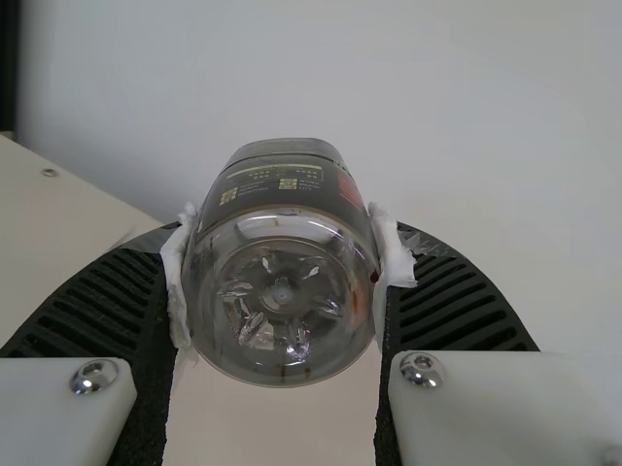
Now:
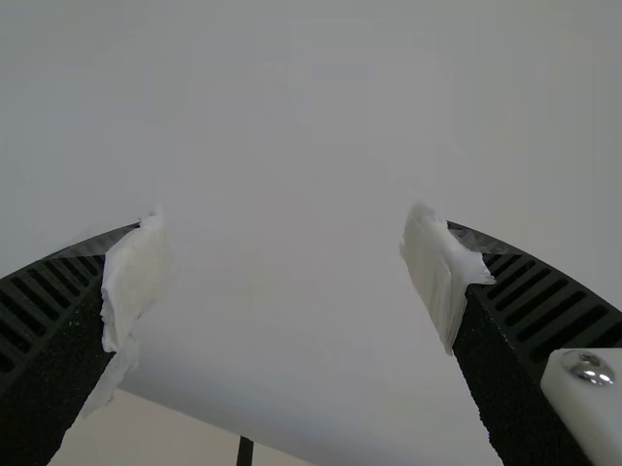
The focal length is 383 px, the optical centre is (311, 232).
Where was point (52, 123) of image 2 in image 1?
[368, 62]
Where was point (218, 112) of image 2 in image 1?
[594, 22]
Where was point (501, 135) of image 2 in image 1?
out of view
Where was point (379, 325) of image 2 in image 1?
out of view
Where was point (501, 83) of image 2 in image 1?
out of view
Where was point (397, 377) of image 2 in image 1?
out of view
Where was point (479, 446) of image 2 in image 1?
out of view
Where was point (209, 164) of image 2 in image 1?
[564, 100]
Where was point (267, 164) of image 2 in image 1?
out of view
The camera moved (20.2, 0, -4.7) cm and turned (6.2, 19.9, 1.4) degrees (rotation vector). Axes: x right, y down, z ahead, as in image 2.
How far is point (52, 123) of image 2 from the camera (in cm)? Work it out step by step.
Match in image 1: (368, 62)
Lens distortion: small
With the camera's turn undone = (368, 62) rotated by (-6.2, -19.9, -1.4) degrees = (230, 109)
Shift in x = 230 - 52 = 178 px
Pixels from centre = 230 - 311 = -81 px
Depth = (focal length * move right - pixels from centre * move ahead) / shift = (383 * 20.2 - (-81) * (-4.7)) / 178 = (7736.6 - 380.7) / 178 = 7355.9 / 178 = 41.3 cm
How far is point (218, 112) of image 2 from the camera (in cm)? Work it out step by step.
Match in image 1: (594, 22)
Lens distortion: small
With the camera's turn undone = (594, 22) rotated by (-6.2, -19.9, -1.4) degrees = (414, 97)
Shift in x = 414 - 218 = 196 px
Pixels from centre = 414 - 311 = 103 px
Depth = (focal length * move right - pixels from centre * move ahead) / shift = (383 * 20.2 - 103 * (-4.7)) / 196 = (7736.6 - (-484.1)) / 196 = 8220.7 / 196 = 41.9 cm
